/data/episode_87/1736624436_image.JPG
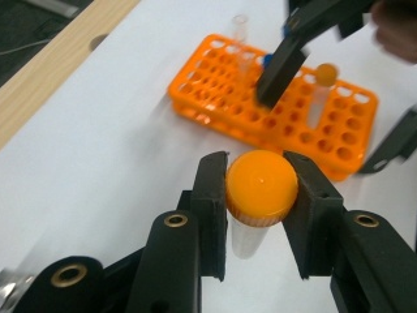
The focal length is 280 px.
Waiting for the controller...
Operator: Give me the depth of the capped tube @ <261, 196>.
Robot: 8.2 centimetres
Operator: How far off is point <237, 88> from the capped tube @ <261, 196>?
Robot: 28.5 centimetres
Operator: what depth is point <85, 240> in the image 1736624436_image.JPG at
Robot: 31.7 centimetres
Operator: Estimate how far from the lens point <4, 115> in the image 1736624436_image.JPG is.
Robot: 42.1 centimetres
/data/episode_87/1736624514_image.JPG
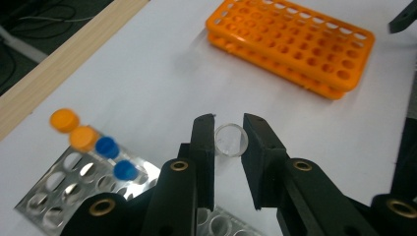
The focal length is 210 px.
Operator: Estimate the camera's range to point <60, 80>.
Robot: 38.6 centimetres
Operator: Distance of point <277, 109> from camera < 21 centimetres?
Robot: No
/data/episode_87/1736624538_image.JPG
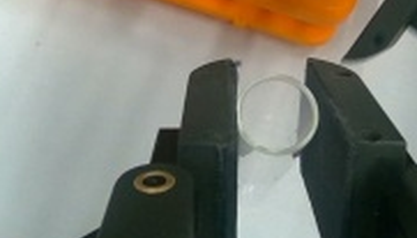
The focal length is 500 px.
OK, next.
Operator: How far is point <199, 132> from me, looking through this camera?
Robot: 8.2 centimetres
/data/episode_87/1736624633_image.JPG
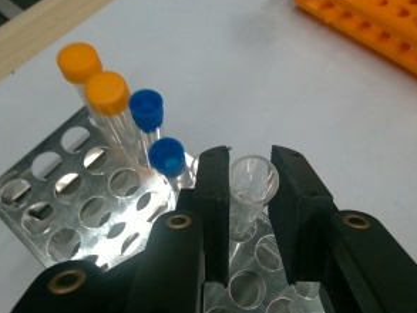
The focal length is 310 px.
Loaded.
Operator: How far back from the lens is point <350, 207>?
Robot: 25.1 centimetres
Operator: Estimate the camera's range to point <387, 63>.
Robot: 31.1 centimetres
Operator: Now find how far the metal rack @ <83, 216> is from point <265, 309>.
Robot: 11.5 centimetres
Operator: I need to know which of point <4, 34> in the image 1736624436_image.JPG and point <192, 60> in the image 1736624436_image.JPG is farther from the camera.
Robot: Point <4, 34> in the image 1736624436_image.JPG
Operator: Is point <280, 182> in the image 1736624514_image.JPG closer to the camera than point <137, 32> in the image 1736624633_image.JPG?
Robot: Yes
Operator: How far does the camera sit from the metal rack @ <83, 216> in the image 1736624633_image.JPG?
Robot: 18.5 centimetres
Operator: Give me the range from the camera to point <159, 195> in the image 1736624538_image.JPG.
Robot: 7.1 centimetres
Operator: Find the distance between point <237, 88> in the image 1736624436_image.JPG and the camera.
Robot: 34.9 centimetres
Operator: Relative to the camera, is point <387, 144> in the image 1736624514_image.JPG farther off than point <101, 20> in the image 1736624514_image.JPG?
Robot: No
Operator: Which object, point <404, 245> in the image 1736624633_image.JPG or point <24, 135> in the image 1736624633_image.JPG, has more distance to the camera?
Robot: Point <24, 135> in the image 1736624633_image.JPG
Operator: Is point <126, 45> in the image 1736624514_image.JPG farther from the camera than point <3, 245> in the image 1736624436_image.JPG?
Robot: Yes
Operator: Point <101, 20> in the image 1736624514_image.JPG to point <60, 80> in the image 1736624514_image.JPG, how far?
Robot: 16.2 centimetres
